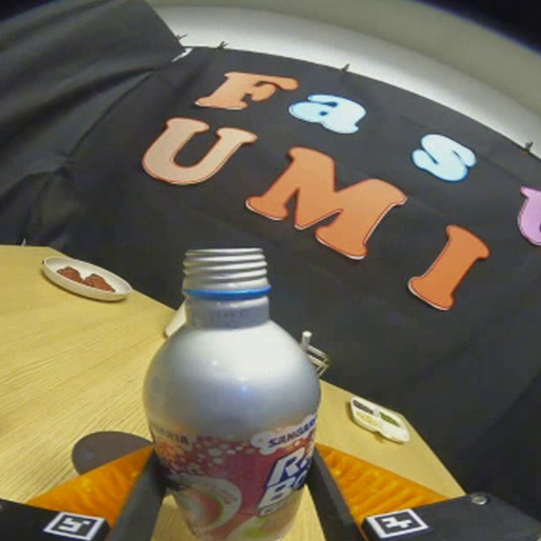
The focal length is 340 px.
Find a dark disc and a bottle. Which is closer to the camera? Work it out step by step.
Dark disc: at (101, 448), depth ≈ 27.8 cm
Bottle: at (232, 401), depth ≈ 10.1 cm
Comparison: 10.1 < 27.8
Closer: bottle
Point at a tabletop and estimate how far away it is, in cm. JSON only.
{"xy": [48, 359], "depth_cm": 38.7}
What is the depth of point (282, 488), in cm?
11.8
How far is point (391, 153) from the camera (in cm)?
82.2
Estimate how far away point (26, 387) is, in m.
0.305
